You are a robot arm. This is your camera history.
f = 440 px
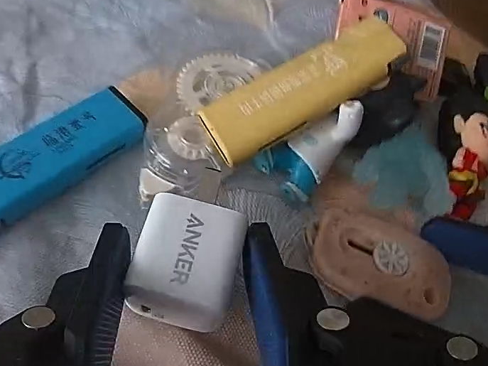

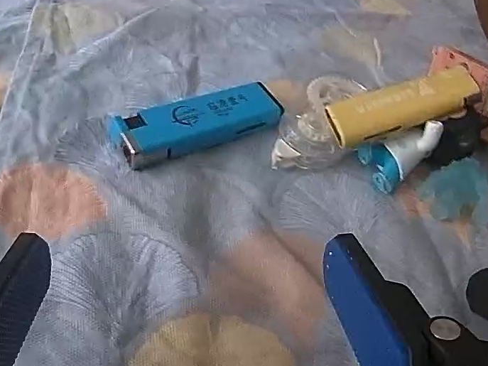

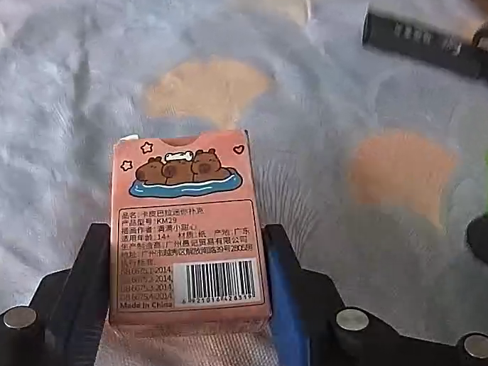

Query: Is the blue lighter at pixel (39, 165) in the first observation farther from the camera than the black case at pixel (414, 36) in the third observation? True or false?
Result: false
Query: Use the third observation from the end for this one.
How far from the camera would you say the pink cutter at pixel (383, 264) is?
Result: 129 mm
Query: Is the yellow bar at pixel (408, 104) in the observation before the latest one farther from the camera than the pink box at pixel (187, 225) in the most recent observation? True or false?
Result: true
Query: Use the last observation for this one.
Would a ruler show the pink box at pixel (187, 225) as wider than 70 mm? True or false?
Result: false
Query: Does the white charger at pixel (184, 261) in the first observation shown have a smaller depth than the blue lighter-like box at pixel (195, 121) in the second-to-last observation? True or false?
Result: true
